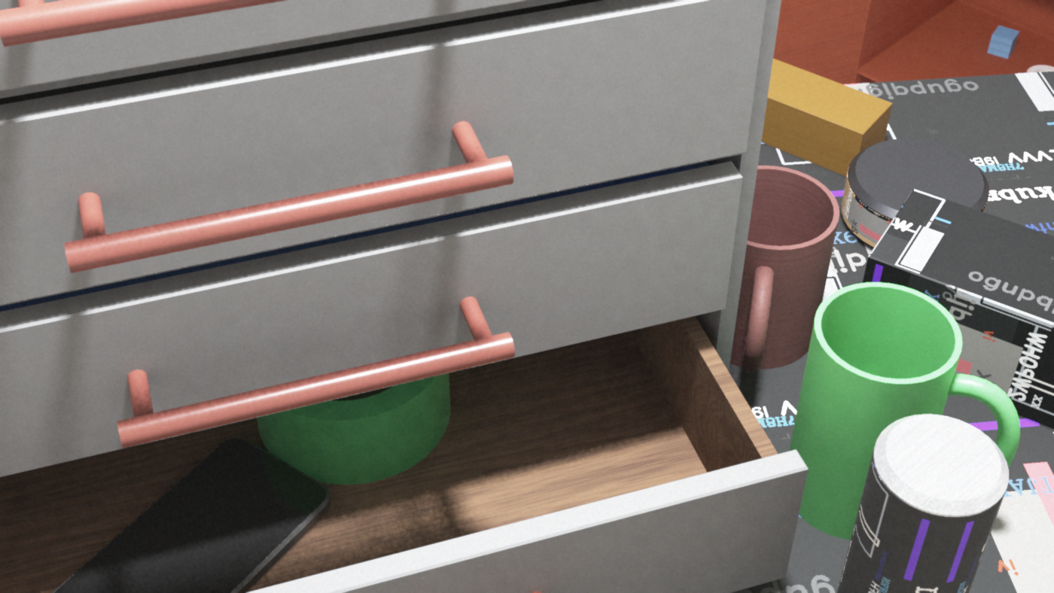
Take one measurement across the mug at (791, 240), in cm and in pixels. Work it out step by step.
Real size ≈ 10.9 cm
Edges: (773, 367), (801, 172)
Size in pixels = √((801 - 773)² + (367 - 172)²) = 197 px
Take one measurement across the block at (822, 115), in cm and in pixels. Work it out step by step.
Real size ≈ 5.5 cm
Edges: (806, 160), (835, 82)
Size in pixels = √((835 - 806)² + (160 - 82)²) = 83 px
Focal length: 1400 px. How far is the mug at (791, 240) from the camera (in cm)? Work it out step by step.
Depth = focal length × real size / size in pixels = 1400 × 10.9 / 197 = 77.5 cm
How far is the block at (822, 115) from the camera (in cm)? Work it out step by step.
Depth = focal length × real size / size in pixels = 1400 × 5.5 / 83 = 92.8 cm
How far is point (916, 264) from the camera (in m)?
0.739
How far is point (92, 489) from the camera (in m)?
0.701
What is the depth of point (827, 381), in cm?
63.9
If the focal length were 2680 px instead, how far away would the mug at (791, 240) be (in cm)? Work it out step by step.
Depth = focal length × real size / size in pixels = 2680 × 10.9 / 197 = 148.3 cm
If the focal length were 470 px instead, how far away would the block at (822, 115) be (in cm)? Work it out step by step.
Depth = focal length × real size / size in pixels = 470 × 5.5 / 83 = 31.1 cm
